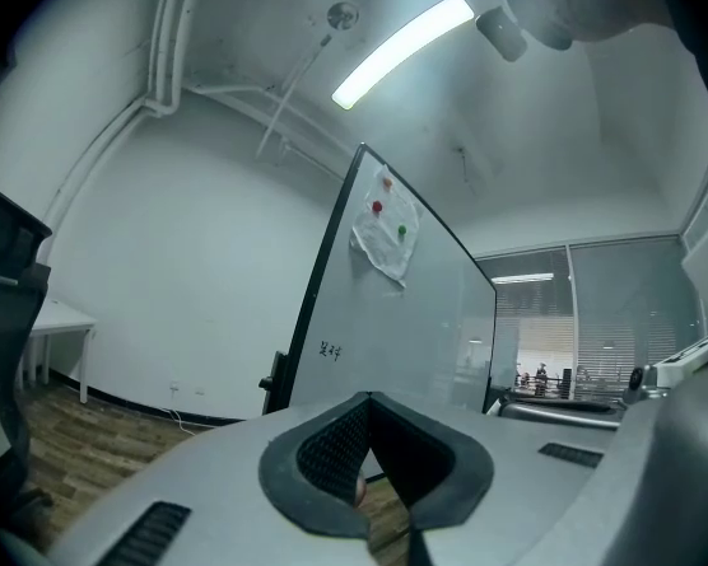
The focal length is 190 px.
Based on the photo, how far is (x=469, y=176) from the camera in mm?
2209

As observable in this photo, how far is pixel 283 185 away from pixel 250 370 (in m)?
2.126

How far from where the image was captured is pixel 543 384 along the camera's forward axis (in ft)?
3.384

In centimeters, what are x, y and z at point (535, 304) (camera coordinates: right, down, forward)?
(165.8, 16.8, 132.4)

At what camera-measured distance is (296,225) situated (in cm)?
221.3

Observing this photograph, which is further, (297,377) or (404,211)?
(404,211)

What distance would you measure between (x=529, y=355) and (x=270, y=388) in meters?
1.972

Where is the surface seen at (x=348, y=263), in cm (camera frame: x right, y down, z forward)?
(-1.2, -4.1, 40.8)

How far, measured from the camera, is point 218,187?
1698mm

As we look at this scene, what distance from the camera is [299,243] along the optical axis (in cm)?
222.2

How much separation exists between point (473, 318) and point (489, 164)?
2289mm

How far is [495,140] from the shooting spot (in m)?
1.638

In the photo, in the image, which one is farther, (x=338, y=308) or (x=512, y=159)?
(x=512, y=159)

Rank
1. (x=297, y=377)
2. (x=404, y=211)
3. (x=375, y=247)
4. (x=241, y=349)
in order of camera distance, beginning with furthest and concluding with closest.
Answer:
(x=241, y=349) > (x=404, y=211) > (x=375, y=247) > (x=297, y=377)

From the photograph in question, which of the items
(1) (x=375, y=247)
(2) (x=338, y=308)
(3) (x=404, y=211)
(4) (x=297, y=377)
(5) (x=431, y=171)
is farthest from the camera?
(5) (x=431, y=171)

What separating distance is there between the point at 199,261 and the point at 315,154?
1813mm

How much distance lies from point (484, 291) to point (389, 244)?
2.587 ft

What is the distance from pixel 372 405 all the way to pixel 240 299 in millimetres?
2045

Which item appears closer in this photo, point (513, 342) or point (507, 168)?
point (513, 342)

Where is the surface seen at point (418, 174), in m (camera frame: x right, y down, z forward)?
(0.895, -1.579, 2.506)

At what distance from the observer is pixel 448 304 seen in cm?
65.2

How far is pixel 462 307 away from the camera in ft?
2.393

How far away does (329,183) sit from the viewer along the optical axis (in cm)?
256.5
